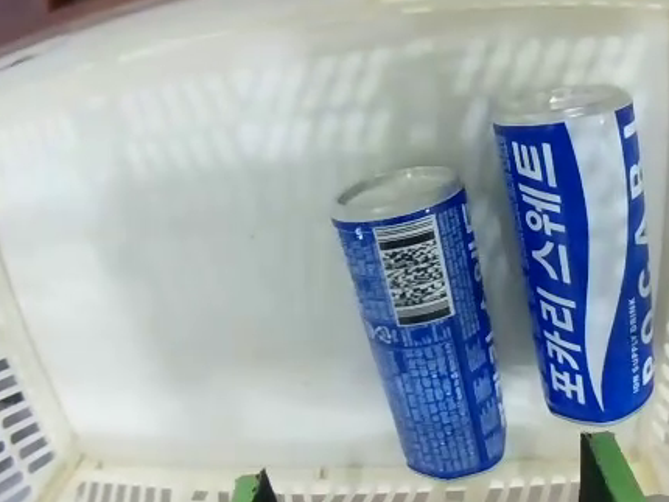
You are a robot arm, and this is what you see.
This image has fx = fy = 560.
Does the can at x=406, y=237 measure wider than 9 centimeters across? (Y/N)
N.

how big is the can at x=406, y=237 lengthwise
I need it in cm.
13 centimeters.

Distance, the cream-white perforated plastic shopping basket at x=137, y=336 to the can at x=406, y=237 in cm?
18 centimeters.

